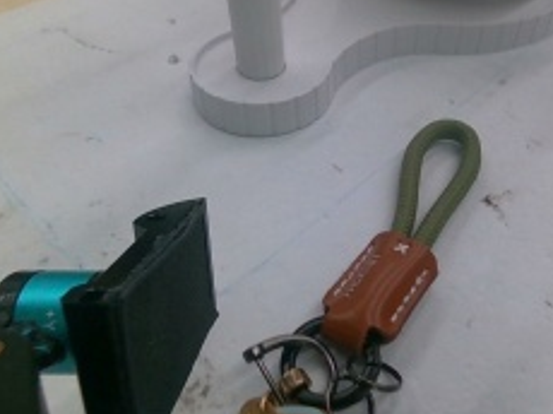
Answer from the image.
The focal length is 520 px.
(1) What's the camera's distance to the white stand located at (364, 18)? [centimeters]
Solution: approx. 24.3 centimeters
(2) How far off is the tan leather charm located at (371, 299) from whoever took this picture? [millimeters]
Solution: approx. 148 millimeters
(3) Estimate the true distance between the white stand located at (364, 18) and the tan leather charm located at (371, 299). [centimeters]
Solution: approx. 15.2 centimeters
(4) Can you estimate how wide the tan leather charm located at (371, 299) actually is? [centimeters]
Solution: approx. 2.3 centimeters
